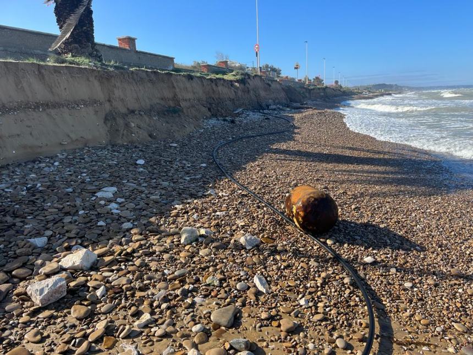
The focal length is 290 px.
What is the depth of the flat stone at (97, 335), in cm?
260.0
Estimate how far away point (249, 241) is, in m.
4.195
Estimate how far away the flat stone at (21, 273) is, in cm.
329.9
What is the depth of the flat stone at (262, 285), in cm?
341.5
